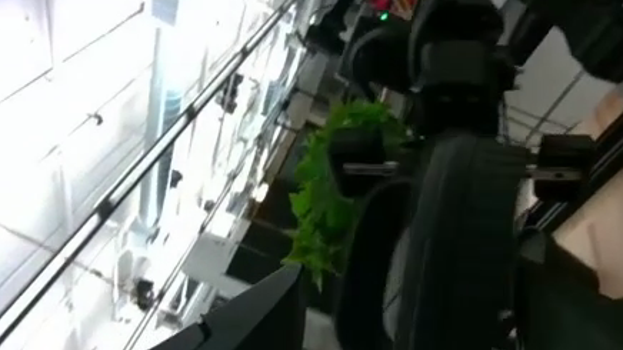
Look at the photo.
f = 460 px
measured distance the surface at column 75, row 129 to the surface at column 477, row 99 - 3942 millimeters
measured distance the surface at column 63, row 159 to the surface at column 595, row 35 - 3854 millimeters
measured distance the surface at column 315, row 193 to the surface at column 607, row 106 - 501 millimeters
the surface at column 607, row 106 camera distance - 693 millimeters
camera depth of the surface at column 477, row 99 - 311 millimeters
